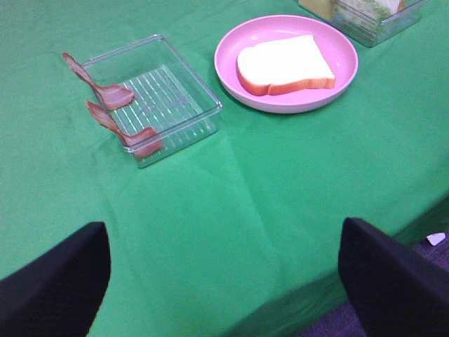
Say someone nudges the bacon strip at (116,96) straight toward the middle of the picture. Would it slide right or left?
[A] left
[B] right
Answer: [B] right
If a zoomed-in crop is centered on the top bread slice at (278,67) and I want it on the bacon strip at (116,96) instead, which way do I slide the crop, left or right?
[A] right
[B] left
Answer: [B] left
